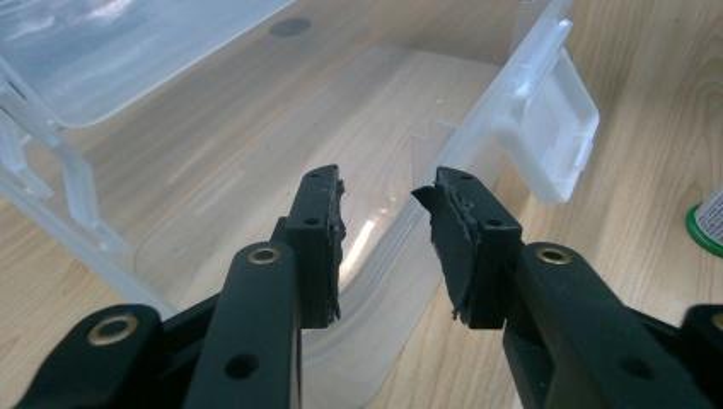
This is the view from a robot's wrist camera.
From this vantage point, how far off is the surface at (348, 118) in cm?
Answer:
Looks like 30.1 cm.
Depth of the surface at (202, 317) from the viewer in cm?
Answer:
The surface at (202, 317) sits about 6.9 cm away.
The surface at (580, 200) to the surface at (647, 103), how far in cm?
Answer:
12.1 cm
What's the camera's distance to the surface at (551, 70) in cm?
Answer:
17.0 cm or so.
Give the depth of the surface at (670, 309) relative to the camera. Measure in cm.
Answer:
17.6 cm or so.
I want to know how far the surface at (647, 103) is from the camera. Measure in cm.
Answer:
27.5 cm or so.
